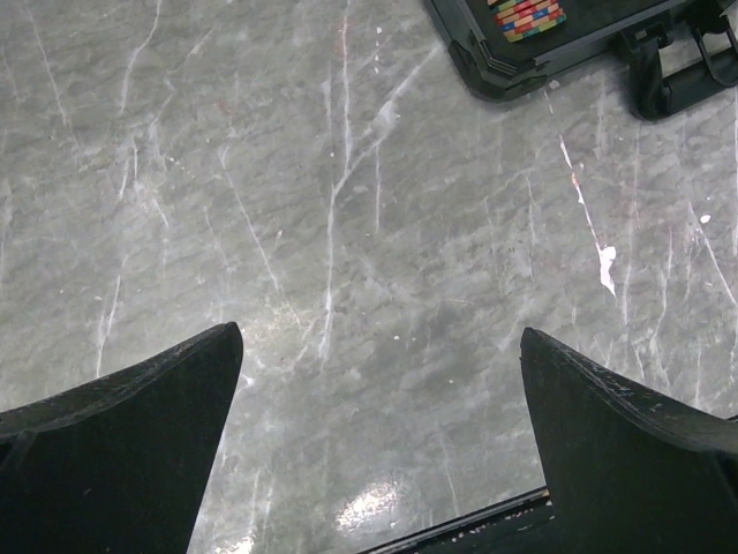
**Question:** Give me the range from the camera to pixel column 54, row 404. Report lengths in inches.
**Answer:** About 3.5 inches

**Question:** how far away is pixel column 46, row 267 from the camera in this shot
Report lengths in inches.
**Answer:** About 12.3 inches

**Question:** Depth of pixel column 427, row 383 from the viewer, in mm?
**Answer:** About 313 millimeters

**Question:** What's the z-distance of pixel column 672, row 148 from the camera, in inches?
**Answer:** About 13.4 inches

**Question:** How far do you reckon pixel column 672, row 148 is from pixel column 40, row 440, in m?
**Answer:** About 0.394 meters

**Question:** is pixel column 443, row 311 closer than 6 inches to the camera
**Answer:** No

